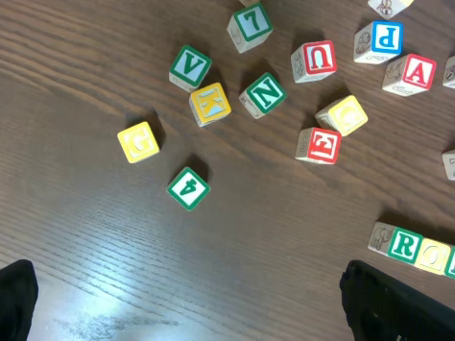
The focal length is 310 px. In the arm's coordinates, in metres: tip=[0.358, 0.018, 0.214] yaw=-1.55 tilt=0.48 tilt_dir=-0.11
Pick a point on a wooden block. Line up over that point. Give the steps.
Wooden block: pixel (409, 75)
Where the gripper would land: (170, 205)
Error right in the picture ~ 0.227 m
Error up in the picture ~ 0.129 m
Picture right, in the arm's axes = (cos(yaw), sin(yaw)) = (cos(-1.55), sin(-1.55)) = (0.021, -1.000)
Picture up, in the arm's axes = (-sin(yaw), cos(yaw)) = (1.000, 0.021)
Move = error right * picture right + error up * picture up = 0.227 * (0.021, -1.000) + 0.129 * (1.000, 0.021) = (0.134, -0.224) m
Goal = tip + move = (0.358, 0.018) + (0.134, -0.224) = (0.492, -0.206) m
Length of the move = sqrt(0.134**2 + (-0.224)**2) = 0.261 m
Lined up to begin with (within 0.02 m)? 0.261 >= 0.02, so no
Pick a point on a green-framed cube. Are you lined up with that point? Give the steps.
Green-framed cube: pixel (187, 188)
Where the gripper would land: (170, 205)
Error right in the picture ~ 0.015 m
Error up in the picture ~ 0.019 m
Picture right, in the arm's axes = (cos(yaw), sin(yaw)) = (cos(-1.55), sin(-1.55)) = (0.021, -1.000)
Picture up, in the arm's axes = (-sin(yaw), cos(yaw)) = (1.000, 0.021)
Move = error right * picture right + error up * picture up = 0.015 * (0.021, -1.000) + 0.019 * (1.000, 0.021) = (0.019, -0.015) m
Goal = tip + move = (0.358, 0.018) + (0.019, -0.015) = (0.377, 0.003) m
Length of the move = sqrt(0.019**2 + (-0.015)**2) = 0.024 m
Lined up (within 0.02 m)? 0.024 >= 0.02, so no
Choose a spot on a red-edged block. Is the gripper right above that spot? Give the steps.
Red-edged block: pixel (320, 140)
Where the gripper would land: (170, 205)
Error right in the picture ~ 0.139 m
Error up in the picture ~ 0.065 m
Picture right, in the arm's axes = (cos(yaw), sin(yaw)) = (cos(-1.55), sin(-1.55)) = (0.021, -1.000)
Picture up, in the arm's axes = (-sin(yaw), cos(yaw)) = (1.000, 0.021)
Move = error right * picture right + error up * picture up = 0.139 * (0.021, -1.000) + 0.065 * (1.000, 0.021) = (0.068, -0.138) m
Goal = tip + move = (0.358, 0.018) + (0.068, -0.138) = (0.426, -0.120) m
Length of the move = sqrt(0.068**2 + (-0.138)**2) = 0.154 m
Lined up (within 0.02 m)? 0.154 >= 0.02, so no
